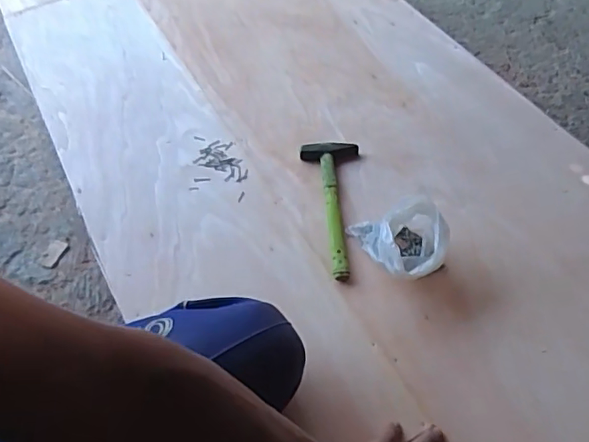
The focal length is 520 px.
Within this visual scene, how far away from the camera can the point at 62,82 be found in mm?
967

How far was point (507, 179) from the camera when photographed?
2.554 feet

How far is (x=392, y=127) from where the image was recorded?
0.863 m

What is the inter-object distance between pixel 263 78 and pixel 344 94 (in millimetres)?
156

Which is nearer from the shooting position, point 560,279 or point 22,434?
point 22,434

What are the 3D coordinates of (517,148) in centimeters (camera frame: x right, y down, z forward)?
(36.1, -11.7, 80.8)

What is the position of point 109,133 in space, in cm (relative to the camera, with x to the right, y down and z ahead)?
(-30.0, -14.4, 86.9)

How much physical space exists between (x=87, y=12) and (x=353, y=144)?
655 mm

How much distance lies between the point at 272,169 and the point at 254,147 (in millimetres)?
58

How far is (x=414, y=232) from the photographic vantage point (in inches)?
28.40

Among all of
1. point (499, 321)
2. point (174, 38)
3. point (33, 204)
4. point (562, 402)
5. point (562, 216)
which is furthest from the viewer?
point (174, 38)

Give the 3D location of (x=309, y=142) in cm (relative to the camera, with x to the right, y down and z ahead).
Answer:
(2.6, -12.9, 84.2)

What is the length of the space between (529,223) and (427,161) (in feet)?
0.597

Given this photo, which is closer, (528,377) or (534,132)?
(528,377)

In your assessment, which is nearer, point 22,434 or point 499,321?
point 22,434

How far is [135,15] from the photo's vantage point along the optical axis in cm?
106.6

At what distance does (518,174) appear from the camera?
782 mm

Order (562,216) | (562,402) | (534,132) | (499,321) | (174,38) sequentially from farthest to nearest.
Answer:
1. (174,38)
2. (534,132)
3. (562,216)
4. (499,321)
5. (562,402)

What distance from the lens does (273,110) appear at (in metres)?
0.903

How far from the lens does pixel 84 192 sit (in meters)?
0.813

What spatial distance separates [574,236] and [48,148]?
3.000 ft

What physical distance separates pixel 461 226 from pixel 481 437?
0.287m

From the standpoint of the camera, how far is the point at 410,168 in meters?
0.810
